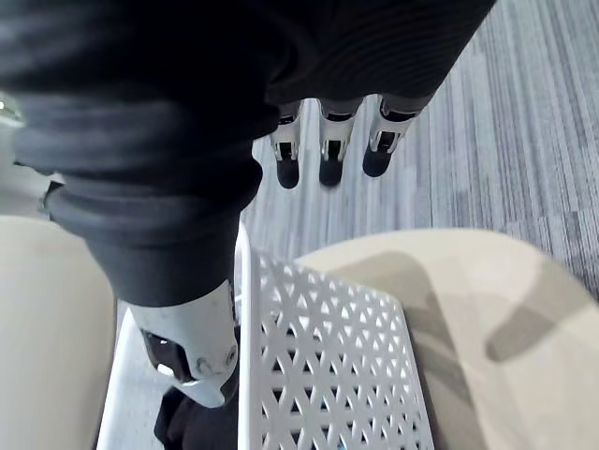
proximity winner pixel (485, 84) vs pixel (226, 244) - pixel (226, 244)
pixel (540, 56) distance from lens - 57.0 cm
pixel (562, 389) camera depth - 13.2 cm
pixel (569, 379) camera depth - 13.1 cm
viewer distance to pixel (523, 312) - 15.1 cm
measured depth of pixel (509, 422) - 14.5 cm
